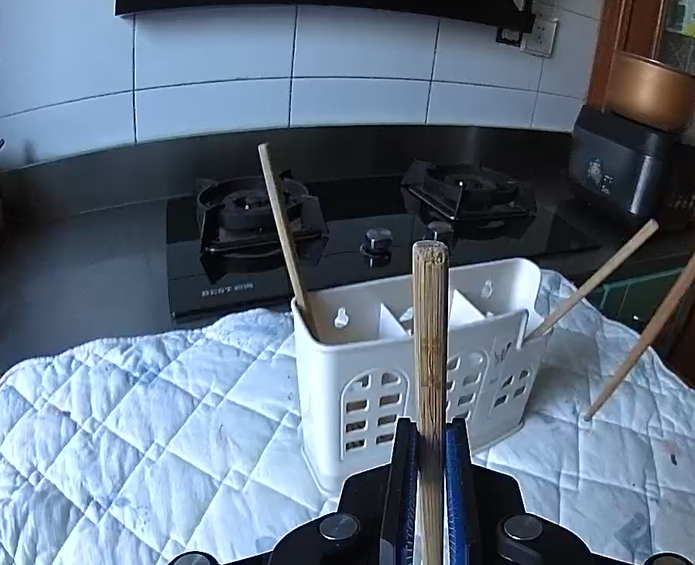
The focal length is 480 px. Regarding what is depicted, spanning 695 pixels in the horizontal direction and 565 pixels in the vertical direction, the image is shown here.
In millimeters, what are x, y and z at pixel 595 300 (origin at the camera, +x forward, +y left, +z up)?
(776, -443, -28)

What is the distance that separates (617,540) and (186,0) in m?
0.987

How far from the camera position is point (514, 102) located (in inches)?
45.09

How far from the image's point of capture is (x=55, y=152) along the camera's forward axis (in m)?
0.832

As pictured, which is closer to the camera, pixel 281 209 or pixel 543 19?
pixel 281 209

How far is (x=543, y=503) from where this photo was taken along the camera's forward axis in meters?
0.324

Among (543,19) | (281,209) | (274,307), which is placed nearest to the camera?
(281,209)

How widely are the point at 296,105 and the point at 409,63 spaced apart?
27.6 centimetres

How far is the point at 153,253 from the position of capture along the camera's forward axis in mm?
726

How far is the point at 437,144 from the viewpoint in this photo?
43.57 inches

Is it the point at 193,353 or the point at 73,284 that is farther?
the point at 73,284

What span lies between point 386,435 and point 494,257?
0.501 meters

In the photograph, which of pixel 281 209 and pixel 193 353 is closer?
pixel 281 209

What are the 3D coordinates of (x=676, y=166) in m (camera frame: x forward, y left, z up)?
(0.798, -0.667, 0.257)

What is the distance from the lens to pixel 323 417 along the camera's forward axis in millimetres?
302

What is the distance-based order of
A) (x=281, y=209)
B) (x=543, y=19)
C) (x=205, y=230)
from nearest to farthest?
(x=281, y=209) < (x=205, y=230) < (x=543, y=19)

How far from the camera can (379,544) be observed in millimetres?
77

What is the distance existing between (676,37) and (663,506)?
4.006 feet

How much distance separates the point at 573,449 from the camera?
37.2cm

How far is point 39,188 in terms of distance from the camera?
2.697 ft

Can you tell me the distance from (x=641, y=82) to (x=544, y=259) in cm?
47.1

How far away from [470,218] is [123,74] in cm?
74.8

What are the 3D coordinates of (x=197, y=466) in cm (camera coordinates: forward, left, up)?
(35.8, 12.7, -14.6)
